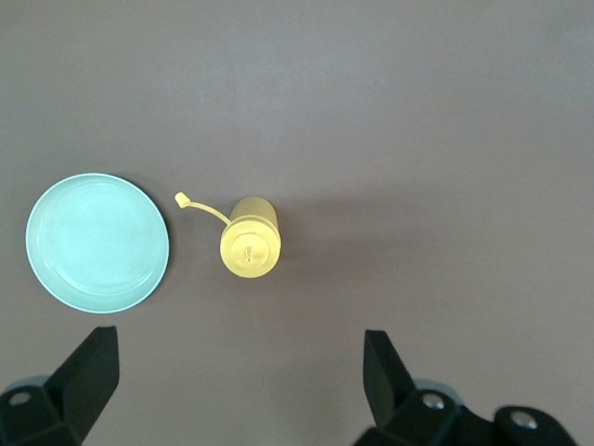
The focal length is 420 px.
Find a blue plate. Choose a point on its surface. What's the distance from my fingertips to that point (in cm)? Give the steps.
Where the fingertips would meet: pixel (245, 340), depth ≈ 16.4 cm
Blue plate: pixel (98, 237), depth ≈ 59.1 cm
Ahead = object depth − fingertip depth = 59.1 − 16.4 = 42.7 cm
Right of the fingertips ≈ -23.6 cm
Down from the fingertips ≈ 1.0 cm
Total distance = √(ahead² + right² + down²) = √(42.7² + (-23.6)² + 1.0²) = 48.8 cm
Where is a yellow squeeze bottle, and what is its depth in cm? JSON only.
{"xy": [249, 245], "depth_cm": 42.1}
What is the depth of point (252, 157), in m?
0.58
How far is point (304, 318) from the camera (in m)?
0.61
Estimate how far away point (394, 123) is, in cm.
57.1
